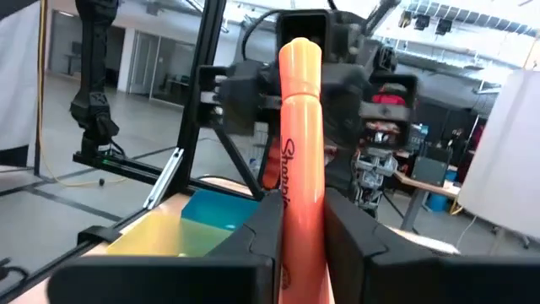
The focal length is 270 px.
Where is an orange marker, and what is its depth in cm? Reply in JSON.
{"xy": [299, 127], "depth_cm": 10.0}
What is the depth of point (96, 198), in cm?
210.1
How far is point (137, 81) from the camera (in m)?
5.099
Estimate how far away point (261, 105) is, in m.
0.220
